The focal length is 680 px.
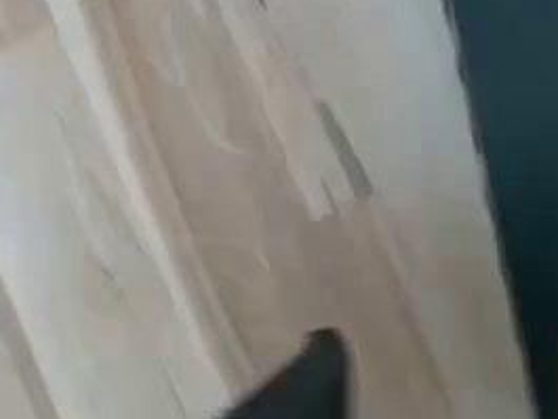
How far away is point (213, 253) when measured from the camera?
0.185 metres

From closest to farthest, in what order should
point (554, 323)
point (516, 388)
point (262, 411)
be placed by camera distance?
point (262, 411) < point (554, 323) < point (516, 388)

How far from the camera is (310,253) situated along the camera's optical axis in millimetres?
177

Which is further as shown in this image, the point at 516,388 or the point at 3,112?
the point at 3,112

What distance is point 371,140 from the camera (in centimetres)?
17.3

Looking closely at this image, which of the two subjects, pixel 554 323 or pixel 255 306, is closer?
pixel 554 323

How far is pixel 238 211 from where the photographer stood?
183 millimetres

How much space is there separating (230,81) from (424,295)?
2.97 inches

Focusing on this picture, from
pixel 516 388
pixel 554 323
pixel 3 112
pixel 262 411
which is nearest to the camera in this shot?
pixel 262 411

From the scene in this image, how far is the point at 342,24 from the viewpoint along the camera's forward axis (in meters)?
0.176

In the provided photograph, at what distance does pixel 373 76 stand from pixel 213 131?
0.146 ft

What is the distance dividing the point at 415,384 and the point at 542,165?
0.076 meters

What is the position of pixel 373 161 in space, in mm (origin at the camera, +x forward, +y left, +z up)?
(172, -24, 12)

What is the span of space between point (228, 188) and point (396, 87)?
0.051 meters

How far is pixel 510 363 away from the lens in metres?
0.160

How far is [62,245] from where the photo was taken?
199mm

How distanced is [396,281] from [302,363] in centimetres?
8.3

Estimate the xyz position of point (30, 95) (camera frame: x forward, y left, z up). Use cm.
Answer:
(20.3, 6.7, 3.1)

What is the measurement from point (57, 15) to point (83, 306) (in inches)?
3.15

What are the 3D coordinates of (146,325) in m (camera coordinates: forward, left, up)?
(0.190, 0.035, -0.031)

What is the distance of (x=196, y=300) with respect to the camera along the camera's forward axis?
0.186 m

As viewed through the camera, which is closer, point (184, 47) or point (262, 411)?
point (262, 411)

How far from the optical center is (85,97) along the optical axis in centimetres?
19.8
